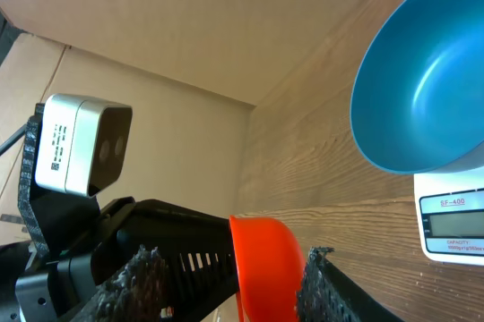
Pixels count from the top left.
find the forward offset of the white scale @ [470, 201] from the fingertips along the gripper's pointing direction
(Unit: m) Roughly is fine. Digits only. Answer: 0.15
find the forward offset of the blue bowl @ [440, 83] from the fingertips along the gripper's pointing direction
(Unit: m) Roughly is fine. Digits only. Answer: 0.22
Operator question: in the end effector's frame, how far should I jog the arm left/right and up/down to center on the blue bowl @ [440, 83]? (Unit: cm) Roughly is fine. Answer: 20 to the right, 2 up
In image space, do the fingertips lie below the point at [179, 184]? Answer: yes
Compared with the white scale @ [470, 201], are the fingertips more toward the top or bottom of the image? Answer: bottom
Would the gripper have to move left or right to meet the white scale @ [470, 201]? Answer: right
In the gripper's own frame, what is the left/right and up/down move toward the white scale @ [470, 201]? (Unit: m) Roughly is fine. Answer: 0.21 to the right, 0.07 down
